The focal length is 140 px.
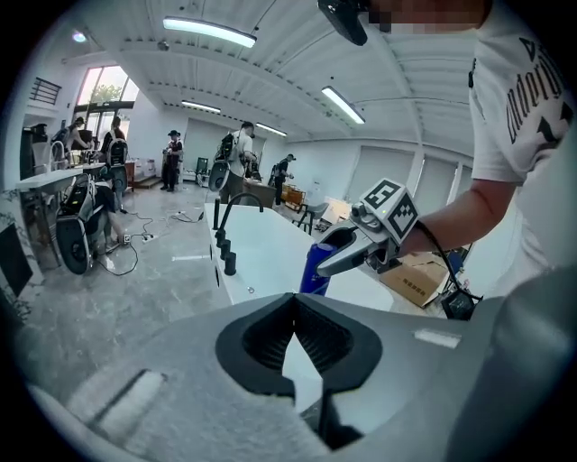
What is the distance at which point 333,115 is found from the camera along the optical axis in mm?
2731

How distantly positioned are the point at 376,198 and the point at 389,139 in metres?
3.99

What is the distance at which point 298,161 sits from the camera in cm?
529.4

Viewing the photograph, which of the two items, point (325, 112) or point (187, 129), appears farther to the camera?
point (187, 129)

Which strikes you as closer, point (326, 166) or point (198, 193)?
point (198, 193)

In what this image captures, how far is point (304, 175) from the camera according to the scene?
16.862ft

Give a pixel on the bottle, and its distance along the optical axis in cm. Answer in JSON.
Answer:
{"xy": [311, 271], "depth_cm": 21.9}

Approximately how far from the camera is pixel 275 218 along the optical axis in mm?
1362

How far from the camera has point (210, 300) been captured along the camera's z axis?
89.8cm

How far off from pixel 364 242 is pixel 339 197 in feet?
14.04

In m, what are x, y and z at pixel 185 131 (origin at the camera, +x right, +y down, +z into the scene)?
(-3.719, -3.439, 3.448)

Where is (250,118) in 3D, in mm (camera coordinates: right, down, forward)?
(-1390, -3758, 3788)

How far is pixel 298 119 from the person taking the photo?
3587mm

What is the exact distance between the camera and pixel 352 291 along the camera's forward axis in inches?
23.81

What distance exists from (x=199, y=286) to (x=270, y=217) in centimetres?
90.7

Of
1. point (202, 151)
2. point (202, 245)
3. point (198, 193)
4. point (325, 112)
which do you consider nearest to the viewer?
point (202, 245)

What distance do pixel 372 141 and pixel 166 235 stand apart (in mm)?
4980

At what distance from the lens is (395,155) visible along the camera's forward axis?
2.77 m
